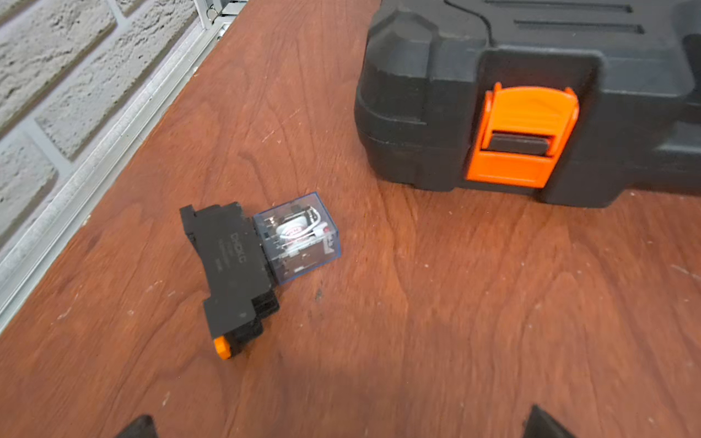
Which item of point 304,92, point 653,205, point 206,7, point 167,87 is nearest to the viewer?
point 653,205

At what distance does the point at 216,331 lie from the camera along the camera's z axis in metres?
0.15

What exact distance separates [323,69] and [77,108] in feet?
0.63

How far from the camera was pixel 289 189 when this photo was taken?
0.22m

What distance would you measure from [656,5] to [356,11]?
0.24m

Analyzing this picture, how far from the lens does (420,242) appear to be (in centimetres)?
19.3

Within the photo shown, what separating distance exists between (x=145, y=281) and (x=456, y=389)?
0.16 meters

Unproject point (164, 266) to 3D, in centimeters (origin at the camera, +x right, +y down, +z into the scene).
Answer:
(-9.9, 2.3, 19.5)

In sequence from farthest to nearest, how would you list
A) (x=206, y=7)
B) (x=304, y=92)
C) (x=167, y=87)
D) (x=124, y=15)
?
(x=206, y=7), (x=167, y=87), (x=124, y=15), (x=304, y=92)

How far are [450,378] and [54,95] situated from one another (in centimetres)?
31.2

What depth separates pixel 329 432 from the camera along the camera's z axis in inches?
5.76

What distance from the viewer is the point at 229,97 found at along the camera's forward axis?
0.907 feet

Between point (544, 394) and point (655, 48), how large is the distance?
13.1 centimetres

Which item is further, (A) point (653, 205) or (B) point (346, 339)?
(A) point (653, 205)

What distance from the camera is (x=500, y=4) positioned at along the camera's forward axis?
16.5 cm

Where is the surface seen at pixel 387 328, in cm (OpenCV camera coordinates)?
(1.6, 4.6, 16.8)

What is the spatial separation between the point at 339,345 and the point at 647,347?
130mm

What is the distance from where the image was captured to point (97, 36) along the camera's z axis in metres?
0.29

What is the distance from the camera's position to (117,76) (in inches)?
12.35

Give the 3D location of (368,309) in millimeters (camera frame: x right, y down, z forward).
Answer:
(8, 39, 174)

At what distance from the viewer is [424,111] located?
0.16 meters

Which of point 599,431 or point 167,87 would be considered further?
point 167,87

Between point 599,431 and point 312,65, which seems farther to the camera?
point 312,65
